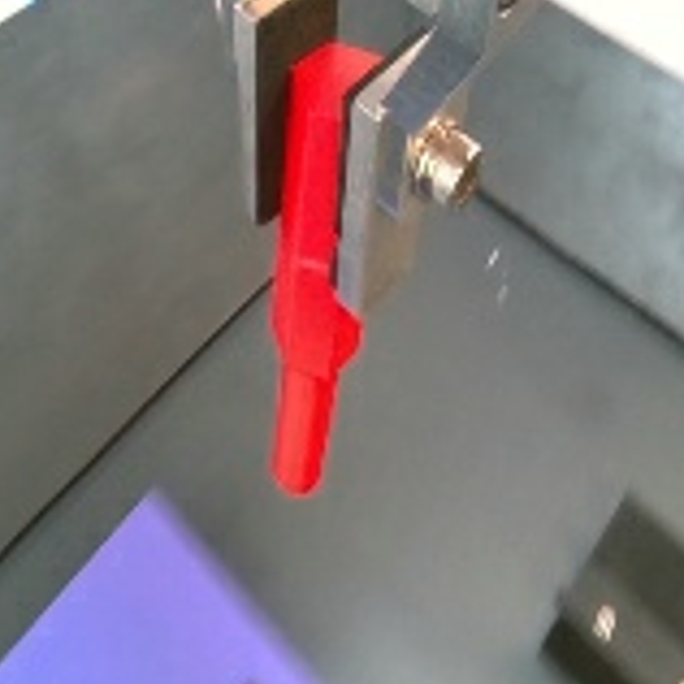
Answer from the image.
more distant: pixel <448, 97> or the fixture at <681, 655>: The fixture at <681, 655>
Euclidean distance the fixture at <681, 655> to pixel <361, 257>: 38.0 centimetres
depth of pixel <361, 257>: 12.6 centimetres
